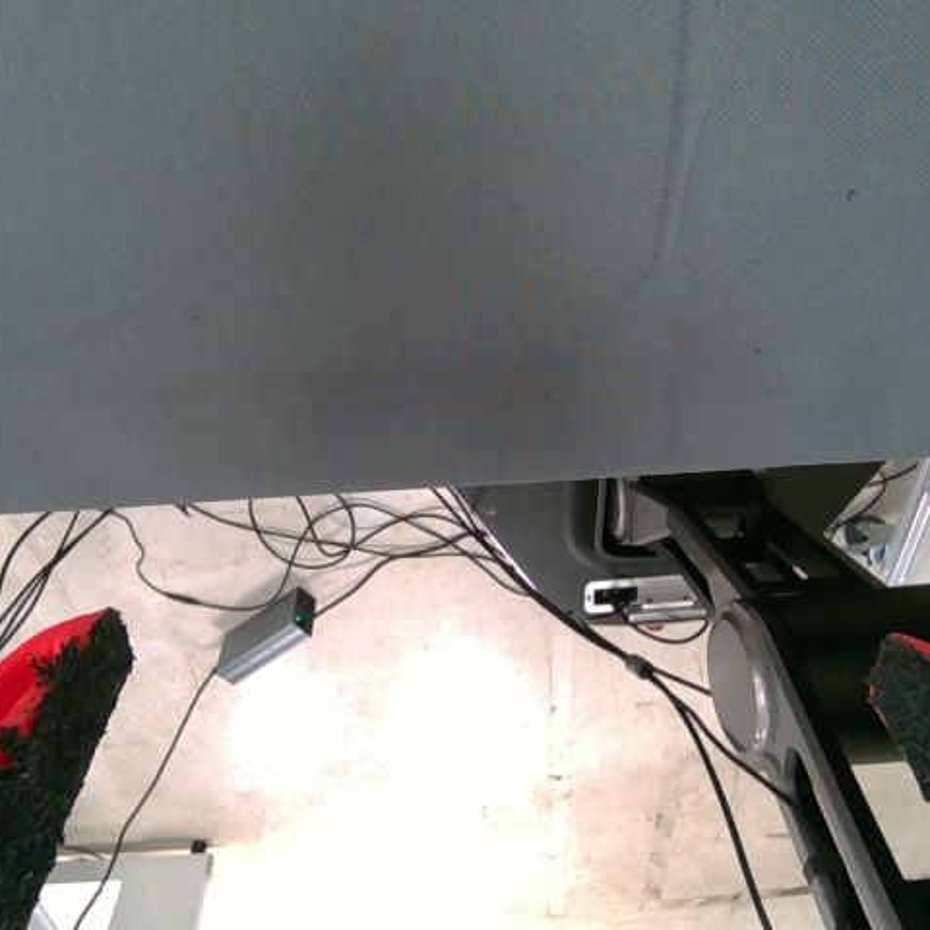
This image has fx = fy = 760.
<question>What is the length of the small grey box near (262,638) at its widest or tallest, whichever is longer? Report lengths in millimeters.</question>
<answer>around 240 millimeters</answer>
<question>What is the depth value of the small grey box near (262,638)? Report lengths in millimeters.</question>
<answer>around 1404 millimeters</answer>
